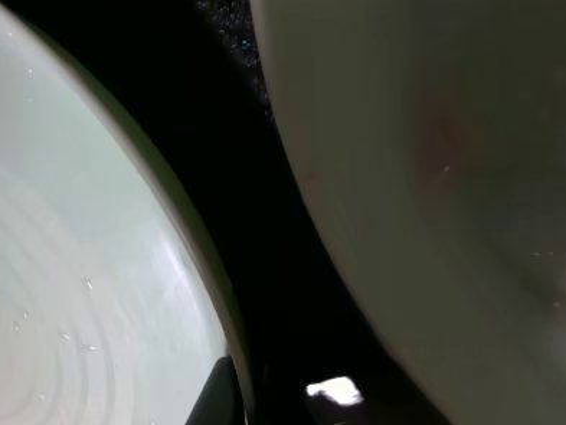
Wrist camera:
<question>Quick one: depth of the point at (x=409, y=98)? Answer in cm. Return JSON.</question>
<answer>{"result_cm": 7.2}</answer>
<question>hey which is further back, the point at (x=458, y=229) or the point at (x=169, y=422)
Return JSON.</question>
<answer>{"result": "point at (x=169, y=422)"}</answer>
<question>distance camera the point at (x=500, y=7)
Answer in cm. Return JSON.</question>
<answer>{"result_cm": 6.6}</answer>
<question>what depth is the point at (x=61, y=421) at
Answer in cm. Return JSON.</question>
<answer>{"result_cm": 11.4}</answer>
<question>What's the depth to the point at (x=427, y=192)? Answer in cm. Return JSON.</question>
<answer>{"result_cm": 7.6}</answer>
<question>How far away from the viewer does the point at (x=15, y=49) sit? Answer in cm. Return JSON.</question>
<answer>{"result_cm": 7.9}</answer>
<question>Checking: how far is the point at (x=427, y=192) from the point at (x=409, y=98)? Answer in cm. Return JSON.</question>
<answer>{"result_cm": 1.5}</answer>
